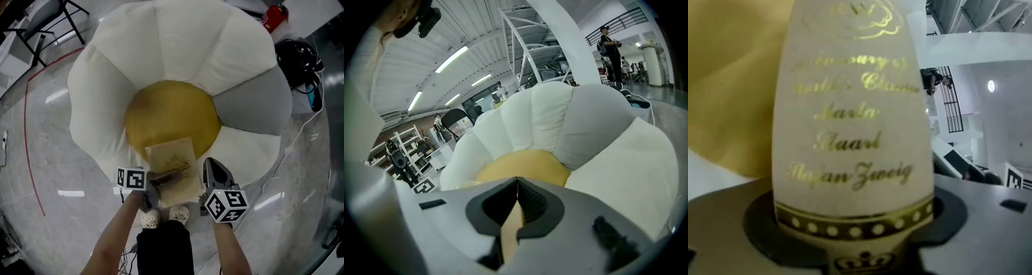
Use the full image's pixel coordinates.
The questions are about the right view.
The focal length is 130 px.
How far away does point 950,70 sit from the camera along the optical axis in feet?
19.558

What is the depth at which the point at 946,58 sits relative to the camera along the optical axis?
3.332ft

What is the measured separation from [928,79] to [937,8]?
2.209 meters

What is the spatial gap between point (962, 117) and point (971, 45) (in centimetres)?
712.7

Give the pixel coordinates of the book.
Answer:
(852, 95)

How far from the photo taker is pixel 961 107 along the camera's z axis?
6253 mm

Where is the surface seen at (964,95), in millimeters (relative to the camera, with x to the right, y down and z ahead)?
(5745, -1949, 6090)

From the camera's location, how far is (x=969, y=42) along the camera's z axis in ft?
2.830

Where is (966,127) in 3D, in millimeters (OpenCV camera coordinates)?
(5810, -267, 6411)

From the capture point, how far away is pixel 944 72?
19.914ft

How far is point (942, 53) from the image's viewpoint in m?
0.979

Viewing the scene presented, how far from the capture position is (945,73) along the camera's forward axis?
6.069 meters

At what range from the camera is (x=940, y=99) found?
6394 mm
